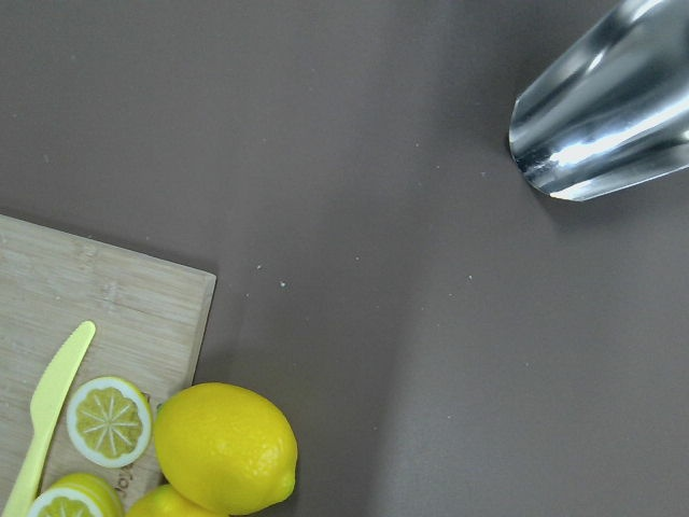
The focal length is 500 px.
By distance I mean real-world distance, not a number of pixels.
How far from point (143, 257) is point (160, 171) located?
6.1cm

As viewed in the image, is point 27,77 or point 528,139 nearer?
point 528,139

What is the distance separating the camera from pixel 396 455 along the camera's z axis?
1.033ft

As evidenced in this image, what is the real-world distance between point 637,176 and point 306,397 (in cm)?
23.7

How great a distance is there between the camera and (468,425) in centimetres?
30.8

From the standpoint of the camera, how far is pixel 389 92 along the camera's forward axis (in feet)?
1.035

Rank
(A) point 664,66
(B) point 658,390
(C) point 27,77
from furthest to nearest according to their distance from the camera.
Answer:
(C) point 27,77, (B) point 658,390, (A) point 664,66

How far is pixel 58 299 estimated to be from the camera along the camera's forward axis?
333 mm

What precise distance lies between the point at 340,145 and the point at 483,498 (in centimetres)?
23.7

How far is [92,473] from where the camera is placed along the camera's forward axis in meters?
0.326

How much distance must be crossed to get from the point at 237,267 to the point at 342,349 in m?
0.088

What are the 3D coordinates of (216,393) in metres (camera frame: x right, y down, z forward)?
(-0.075, 0.080, 0.290)

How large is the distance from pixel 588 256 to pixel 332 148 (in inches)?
6.72

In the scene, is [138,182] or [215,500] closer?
[215,500]

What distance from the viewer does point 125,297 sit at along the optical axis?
0.326 m

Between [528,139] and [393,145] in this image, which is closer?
[528,139]

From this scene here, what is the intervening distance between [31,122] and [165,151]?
0.107 m

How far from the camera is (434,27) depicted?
1.020ft

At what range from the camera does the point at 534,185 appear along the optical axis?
29.8cm

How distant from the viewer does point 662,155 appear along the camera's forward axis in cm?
27.1

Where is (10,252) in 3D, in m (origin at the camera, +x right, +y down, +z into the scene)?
(-0.229, -0.003, 0.339)

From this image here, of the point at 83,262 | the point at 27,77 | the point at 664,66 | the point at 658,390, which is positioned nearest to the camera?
the point at 664,66

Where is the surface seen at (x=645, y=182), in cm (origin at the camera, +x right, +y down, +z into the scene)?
(17.4, -4.3, 28.9)
